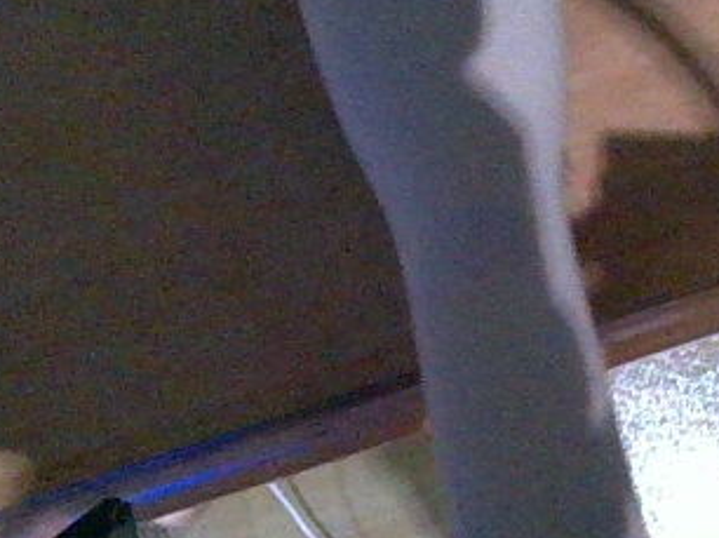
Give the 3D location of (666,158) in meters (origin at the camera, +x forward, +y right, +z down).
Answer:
(0.169, 0.056, -0.020)

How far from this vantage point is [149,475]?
18.4cm

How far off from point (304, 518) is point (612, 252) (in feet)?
1.869

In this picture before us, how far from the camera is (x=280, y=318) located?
182mm

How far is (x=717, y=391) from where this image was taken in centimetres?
65.5

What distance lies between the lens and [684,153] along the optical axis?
0.168 m

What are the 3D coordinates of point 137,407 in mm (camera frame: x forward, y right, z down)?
(186, -43, 27)

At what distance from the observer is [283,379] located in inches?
7.08

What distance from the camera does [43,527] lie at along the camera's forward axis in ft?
0.615

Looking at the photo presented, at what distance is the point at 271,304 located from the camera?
18.3cm

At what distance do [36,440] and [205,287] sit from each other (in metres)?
0.046

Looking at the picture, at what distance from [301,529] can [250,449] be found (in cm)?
54.9

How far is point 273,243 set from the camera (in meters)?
0.185

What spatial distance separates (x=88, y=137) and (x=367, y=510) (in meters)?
0.544

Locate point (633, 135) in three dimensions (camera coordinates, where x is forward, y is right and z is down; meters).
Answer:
(0.171, 0.051, -0.025)

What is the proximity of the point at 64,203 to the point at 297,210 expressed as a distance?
50mm

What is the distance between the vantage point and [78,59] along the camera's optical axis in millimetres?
202

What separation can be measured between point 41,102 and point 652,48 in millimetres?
124
